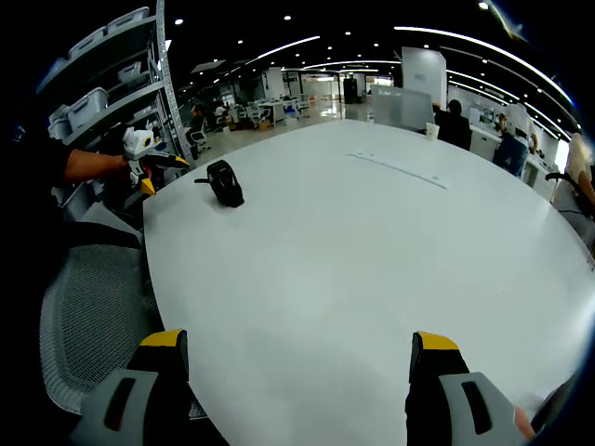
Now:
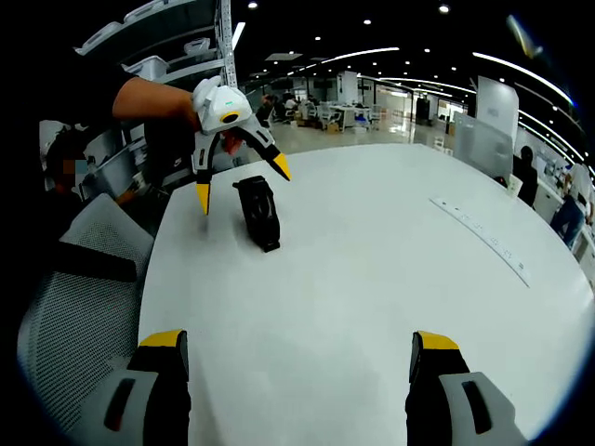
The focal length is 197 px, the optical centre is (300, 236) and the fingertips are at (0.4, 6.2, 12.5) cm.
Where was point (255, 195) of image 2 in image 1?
[221, 168]
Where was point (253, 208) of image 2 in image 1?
[222, 179]
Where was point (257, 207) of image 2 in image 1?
[224, 178]
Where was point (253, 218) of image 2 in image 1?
[222, 187]
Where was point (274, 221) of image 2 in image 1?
[237, 187]
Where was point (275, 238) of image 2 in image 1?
[240, 198]
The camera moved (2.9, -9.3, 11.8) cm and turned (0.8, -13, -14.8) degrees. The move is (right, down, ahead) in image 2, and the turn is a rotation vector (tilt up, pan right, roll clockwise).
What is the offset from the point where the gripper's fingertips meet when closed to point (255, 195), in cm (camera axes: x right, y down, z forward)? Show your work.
Same point in image 1: (221, 168)
Lens distortion: too large to triangulate
Estimated depth ≈ 27.1 cm
Right of the camera ≈ -6.4 cm
Down from the camera ≈ -5.8 cm
Offset = (right, down, depth) - fingertips = (-6.4, -5.8, 27.1) - (0.4, 6.2, 12.5) = (-6.8, -12.0, 14.6) cm
Would closing now pinch that exact spot? no
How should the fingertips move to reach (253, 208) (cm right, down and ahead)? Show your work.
Same point in image 1: (222, 179)
Lens distortion: too large to triangulate
Estimated depth ≈ 27.0 cm
Right of the camera ≈ -6.6 cm
Down from the camera ≈ -3.9 cm
Offset = (right, down, depth) - fingertips = (-6.6, -3.9, 27.0) - (0.4, 6.2, 12.5) = (-7.0, -10.1, 14.5) cm
Would closing now pinch that exact spot? no
